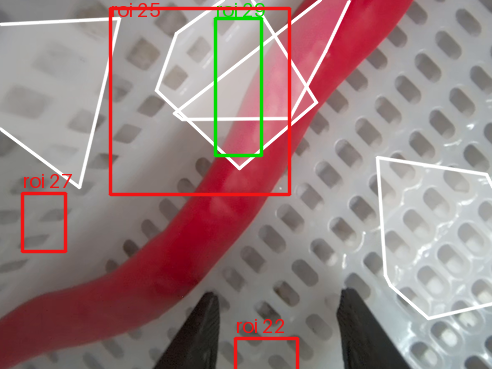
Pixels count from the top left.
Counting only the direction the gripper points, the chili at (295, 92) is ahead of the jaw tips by 1.3 centimetres.
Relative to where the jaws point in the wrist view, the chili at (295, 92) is 6.6 centimetres up.
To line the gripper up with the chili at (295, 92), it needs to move 0.5 centimetres to the right.
